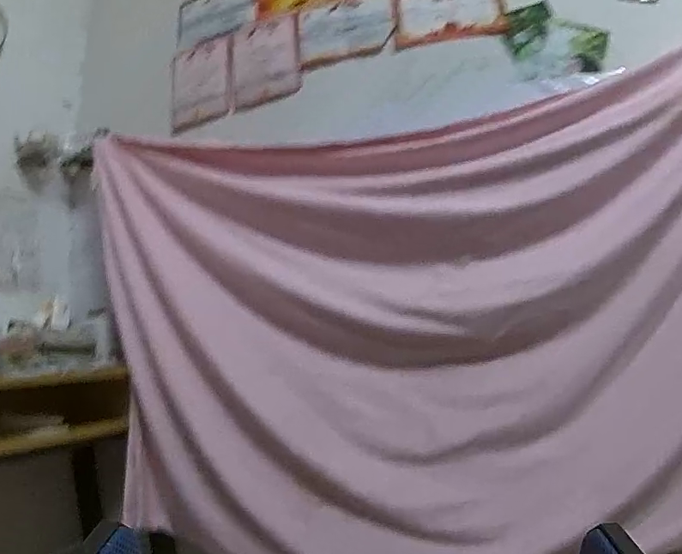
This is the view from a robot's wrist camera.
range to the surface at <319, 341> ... 1.11 meters
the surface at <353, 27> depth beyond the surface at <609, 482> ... 0.41 meters
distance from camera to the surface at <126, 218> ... 1.28 meters
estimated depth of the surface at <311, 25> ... 1.29 meters
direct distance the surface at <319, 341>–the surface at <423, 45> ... 0.74 meters
